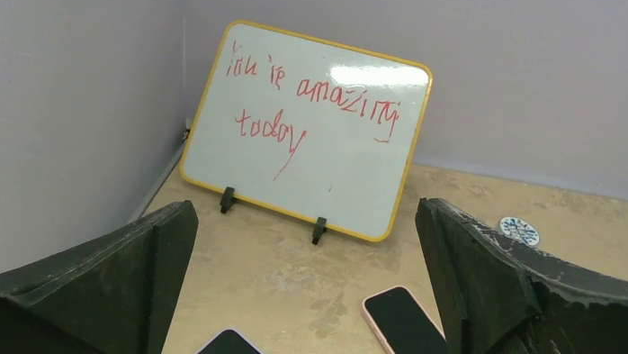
Question: Report fingertip-to-pink-cased phone seen at (402, 319) range. Use centimetres.
Answer: 40.0 centimeters

